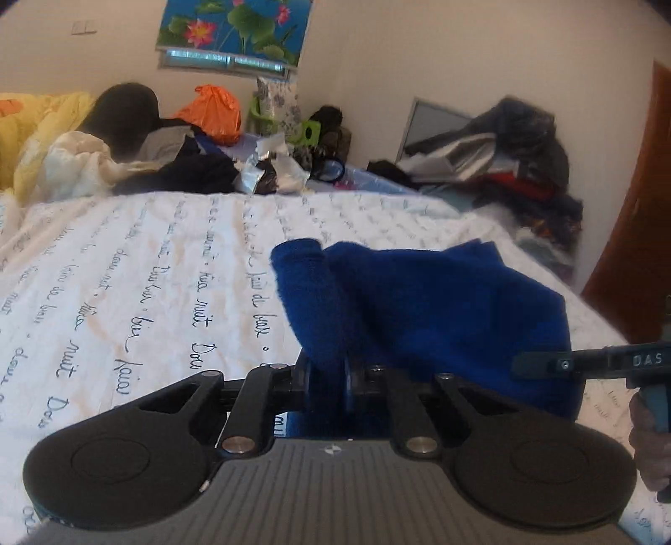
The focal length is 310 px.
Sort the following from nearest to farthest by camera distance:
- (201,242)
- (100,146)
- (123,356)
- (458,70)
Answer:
(123,356) < (201,242) < (100,146) < (458,70)

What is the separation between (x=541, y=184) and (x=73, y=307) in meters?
2.004

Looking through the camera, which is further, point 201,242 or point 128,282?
point 201,242

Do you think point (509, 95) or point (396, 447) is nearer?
point (396, 447)

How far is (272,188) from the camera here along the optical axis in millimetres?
778

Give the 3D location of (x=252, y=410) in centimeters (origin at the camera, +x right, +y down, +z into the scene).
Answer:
(-2.1, 3.3, 7.5)

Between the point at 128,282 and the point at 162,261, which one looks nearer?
the point at 128,282

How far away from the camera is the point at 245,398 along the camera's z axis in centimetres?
8.2

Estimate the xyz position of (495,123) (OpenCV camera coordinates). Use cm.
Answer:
(100.4, -98.3, 155.3)

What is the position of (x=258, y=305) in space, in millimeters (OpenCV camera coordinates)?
(-84, 25, 356)

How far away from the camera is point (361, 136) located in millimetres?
2689

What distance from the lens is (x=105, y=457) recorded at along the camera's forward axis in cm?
4.6

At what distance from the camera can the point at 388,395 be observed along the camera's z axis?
0.086m

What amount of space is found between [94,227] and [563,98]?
2528 millimetres

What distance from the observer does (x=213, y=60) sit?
174.9 centimetres

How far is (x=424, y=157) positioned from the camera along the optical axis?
6.011 feet

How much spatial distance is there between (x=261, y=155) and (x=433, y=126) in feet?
6.495

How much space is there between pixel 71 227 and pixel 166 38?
1959 mm

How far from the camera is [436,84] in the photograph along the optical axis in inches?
80.70

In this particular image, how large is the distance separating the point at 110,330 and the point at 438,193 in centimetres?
188.6

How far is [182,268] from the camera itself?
379 millimetres

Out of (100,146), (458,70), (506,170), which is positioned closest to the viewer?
(100,146)

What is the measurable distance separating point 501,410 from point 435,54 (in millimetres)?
2787
